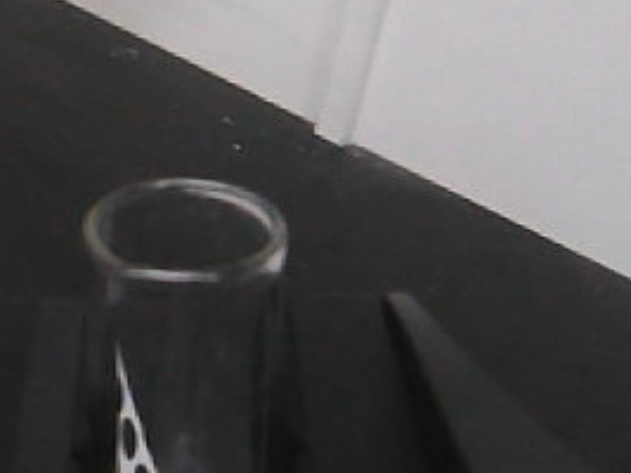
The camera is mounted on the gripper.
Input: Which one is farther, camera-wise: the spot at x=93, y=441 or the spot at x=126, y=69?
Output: The spot at x=126, y=69.
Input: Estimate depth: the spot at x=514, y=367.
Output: 73.6 cm.
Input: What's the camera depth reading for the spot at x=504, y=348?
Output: 75.0 cm.
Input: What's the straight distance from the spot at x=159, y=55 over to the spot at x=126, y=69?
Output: 4.8 cm.
